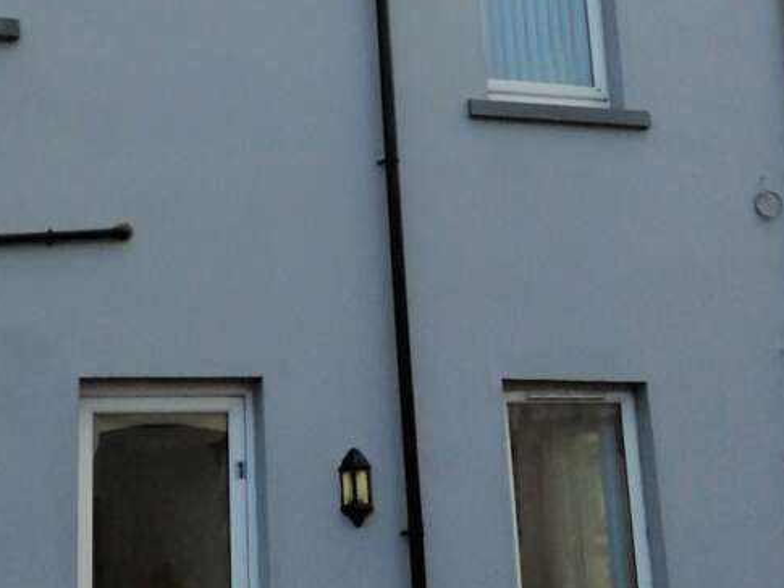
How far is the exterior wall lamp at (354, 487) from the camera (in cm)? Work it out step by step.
Endpoints: (354, 447), (358, 528)
True size ≈ 39.2 cm
Size in pixels = √((358 - 354)² + (528 - 447)²) = 81 px
Focal length ≈ 1460 px
Distance from the camera = focal length · true size / size in pixels = 1460 · 39.2 / 81 = 706.6 cm
